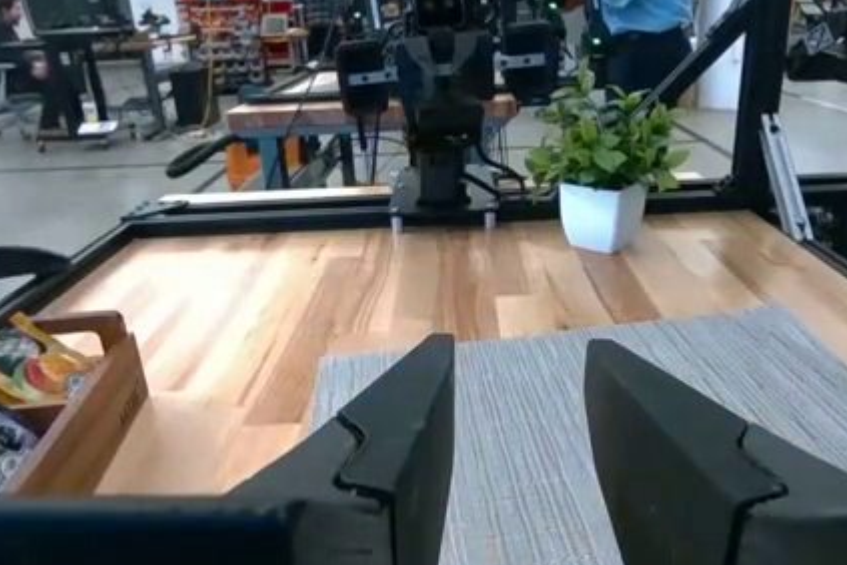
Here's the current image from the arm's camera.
planar TCP move to the small brown wooden box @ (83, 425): 22.2 centimetres to the left; 14.9 centimetres down.
